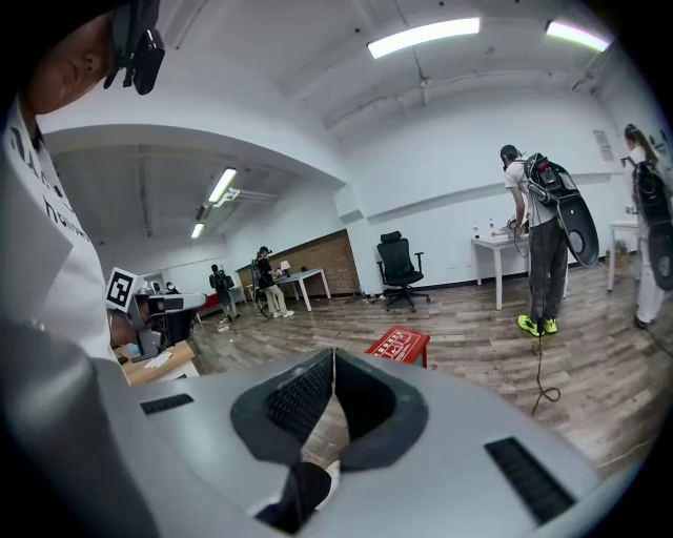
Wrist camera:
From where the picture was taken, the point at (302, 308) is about 344.4 centimeters away.
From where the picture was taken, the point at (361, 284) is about 300.8 centimeters away.
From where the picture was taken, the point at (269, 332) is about 250.6 centimeters away.
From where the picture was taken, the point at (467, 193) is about 185.5 centimeters away.
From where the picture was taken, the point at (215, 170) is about 250.7 centimeters away.
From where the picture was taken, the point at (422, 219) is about 233.8 centimeters away.
